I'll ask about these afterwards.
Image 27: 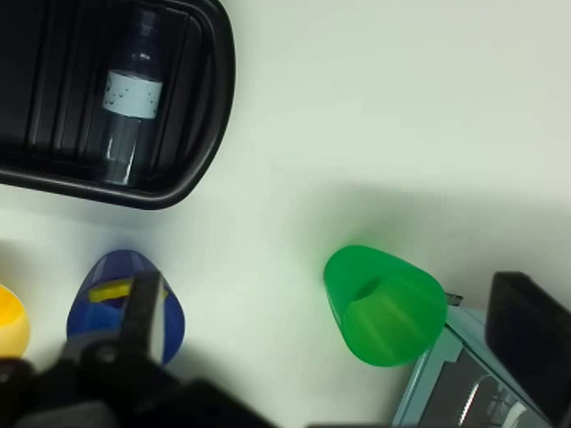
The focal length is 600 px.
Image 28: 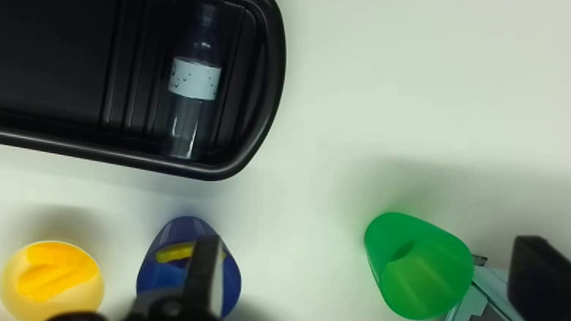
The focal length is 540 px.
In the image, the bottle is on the left.
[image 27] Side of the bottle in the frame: left.
